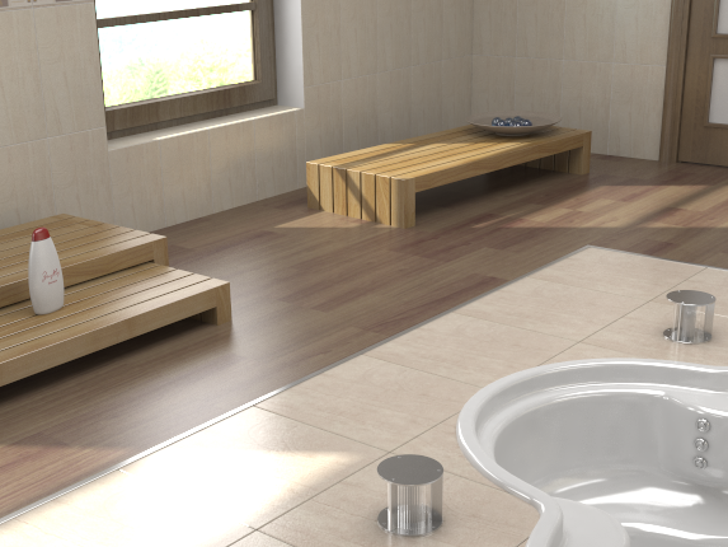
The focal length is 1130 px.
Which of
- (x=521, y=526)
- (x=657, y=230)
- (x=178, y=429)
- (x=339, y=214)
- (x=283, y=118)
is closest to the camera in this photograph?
(x=521, y=526)

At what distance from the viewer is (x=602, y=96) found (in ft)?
20.9

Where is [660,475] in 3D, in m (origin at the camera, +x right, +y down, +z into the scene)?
(0.90, 0.61, 3.44)

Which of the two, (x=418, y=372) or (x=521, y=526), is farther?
(x=418, y=372)

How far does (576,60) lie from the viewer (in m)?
6.41

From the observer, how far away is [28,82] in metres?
4.42

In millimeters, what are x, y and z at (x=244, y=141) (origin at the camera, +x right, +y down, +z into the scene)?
(-574, -629, 5430)

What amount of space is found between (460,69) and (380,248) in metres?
2.36

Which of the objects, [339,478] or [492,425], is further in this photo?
[492,425]

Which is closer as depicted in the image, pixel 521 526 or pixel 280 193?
pixel 521 526

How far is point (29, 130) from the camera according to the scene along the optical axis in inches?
176

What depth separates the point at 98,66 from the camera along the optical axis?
15.3ft

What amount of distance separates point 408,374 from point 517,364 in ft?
1.13

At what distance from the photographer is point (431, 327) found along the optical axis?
3798 mm

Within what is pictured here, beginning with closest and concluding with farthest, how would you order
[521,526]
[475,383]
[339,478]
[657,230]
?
[521,526] < [339,478] < [475,383] < [657,230]

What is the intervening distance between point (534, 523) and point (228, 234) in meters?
2.72

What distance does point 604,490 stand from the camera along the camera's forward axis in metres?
3.44

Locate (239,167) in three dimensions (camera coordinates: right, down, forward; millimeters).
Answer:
(-599, -508, 5431)

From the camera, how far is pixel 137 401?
324cm

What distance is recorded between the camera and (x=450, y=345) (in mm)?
3634

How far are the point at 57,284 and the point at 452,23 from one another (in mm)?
3688

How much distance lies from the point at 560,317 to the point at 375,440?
3.76ft

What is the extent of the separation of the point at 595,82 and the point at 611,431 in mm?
3357
